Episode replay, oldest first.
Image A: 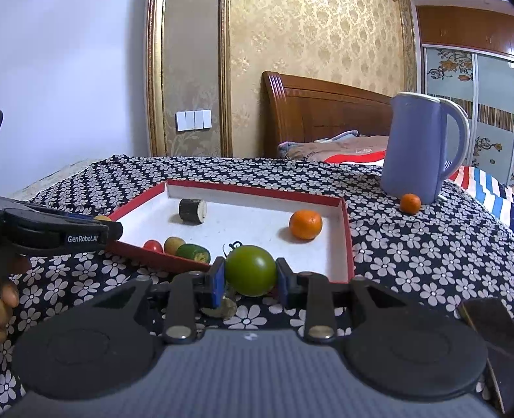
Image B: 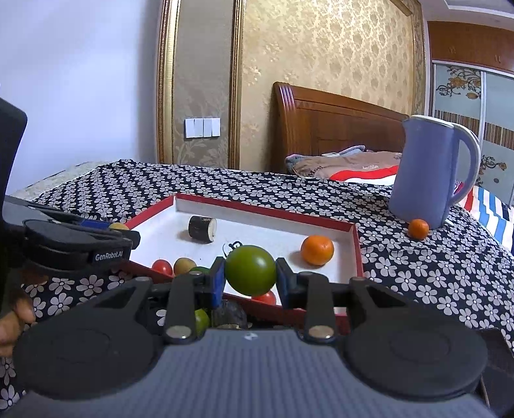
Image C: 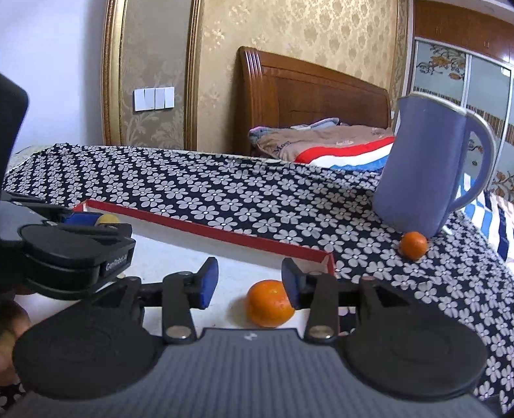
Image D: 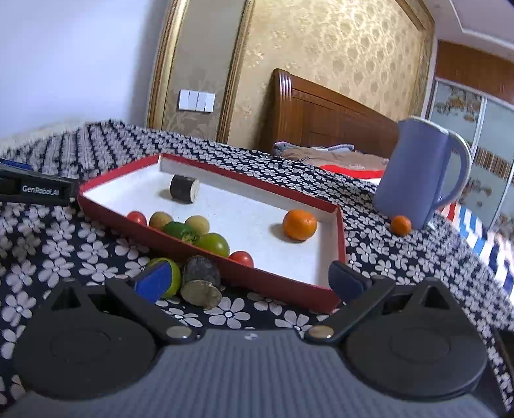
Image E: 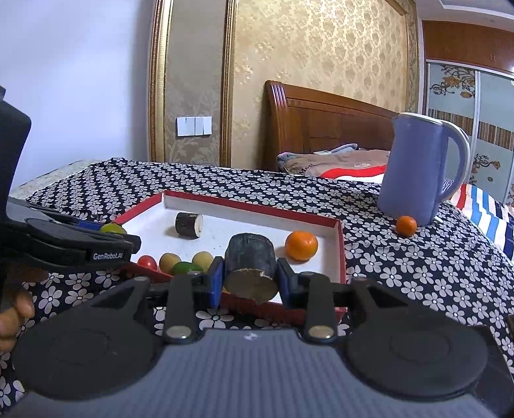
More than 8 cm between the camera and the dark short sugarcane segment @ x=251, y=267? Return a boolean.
true
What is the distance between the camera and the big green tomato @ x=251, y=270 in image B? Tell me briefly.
It's 12.7 cm away.
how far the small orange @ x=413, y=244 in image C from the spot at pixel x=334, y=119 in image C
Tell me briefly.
About 134.6 cm apart.
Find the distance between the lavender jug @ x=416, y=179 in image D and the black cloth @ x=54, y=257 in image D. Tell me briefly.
approx 61.1 cm
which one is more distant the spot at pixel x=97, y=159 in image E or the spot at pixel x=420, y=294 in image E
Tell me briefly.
The spot at pixel x=97, y=159 in image E lies farther out.
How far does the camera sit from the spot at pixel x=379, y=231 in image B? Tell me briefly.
Its depth is about 41.8 cm.
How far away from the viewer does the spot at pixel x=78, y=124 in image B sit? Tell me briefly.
I'd estimate 82.3 cm.
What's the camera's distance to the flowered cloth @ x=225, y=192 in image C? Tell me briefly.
Depth: 40.9 cm.
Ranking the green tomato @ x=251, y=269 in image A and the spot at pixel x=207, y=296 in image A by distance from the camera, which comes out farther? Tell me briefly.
The green tomato @ x=251, y=269 in image A.
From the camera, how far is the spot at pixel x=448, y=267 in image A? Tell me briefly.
Somewhere near 25.1 cm.
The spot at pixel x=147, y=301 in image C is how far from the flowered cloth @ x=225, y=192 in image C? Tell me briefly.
approx 33.6 cm
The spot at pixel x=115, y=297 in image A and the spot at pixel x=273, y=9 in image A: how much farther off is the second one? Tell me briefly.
My estimate is 102.9 cm.
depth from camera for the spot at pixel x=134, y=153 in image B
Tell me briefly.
Around 103.8 cm.
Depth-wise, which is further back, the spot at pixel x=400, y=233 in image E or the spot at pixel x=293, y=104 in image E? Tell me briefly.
I think the spot at pixel x=293, y=104 in image E.
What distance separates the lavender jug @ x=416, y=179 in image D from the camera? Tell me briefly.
43.7 cm, roughly.
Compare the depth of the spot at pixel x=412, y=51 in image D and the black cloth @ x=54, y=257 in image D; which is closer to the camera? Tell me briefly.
The black cloth @ x=54, y=257 in image D sits closer.
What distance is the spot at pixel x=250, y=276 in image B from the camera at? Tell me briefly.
Roughly 12.6 cm.
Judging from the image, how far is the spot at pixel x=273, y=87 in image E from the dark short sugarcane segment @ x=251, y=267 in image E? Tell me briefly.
Around 131.5 cm.
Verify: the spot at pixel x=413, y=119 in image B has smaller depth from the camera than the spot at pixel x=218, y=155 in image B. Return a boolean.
true
